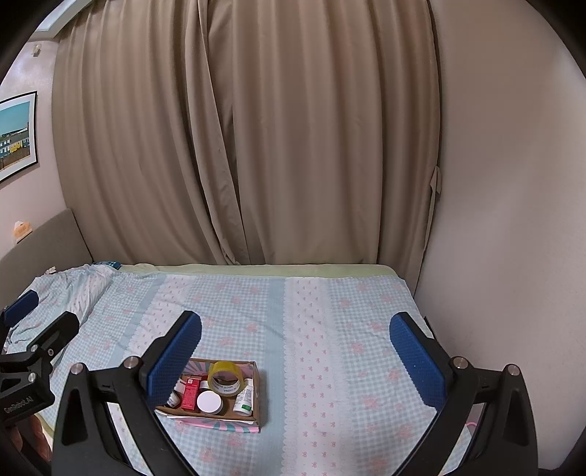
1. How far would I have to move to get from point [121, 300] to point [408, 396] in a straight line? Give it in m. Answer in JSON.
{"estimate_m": 1.137}
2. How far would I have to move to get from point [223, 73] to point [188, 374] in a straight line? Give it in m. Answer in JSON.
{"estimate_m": 1.054}
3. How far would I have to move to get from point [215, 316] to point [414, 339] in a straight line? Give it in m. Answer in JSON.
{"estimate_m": 0.755}
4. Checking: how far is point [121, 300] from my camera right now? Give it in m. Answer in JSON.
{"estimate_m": 0.769}
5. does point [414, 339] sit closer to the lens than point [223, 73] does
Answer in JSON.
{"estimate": true}
